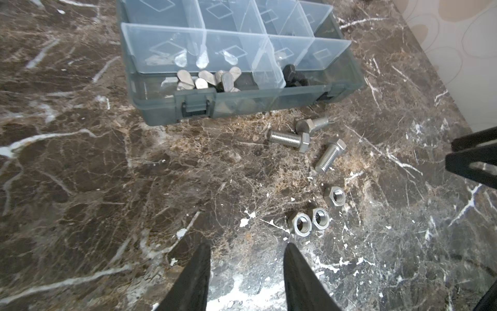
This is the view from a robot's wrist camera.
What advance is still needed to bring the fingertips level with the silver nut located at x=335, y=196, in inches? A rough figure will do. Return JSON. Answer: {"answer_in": 5}
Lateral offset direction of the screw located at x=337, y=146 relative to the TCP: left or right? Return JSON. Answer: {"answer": "right"}
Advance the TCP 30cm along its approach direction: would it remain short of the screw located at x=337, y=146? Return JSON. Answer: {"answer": false}
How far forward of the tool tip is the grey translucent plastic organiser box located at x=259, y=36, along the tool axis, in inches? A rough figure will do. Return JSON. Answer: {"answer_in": 7}
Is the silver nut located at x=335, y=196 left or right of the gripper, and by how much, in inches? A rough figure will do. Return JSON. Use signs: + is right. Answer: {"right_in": 5}
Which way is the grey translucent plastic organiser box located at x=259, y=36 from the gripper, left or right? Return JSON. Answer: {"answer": "right"}
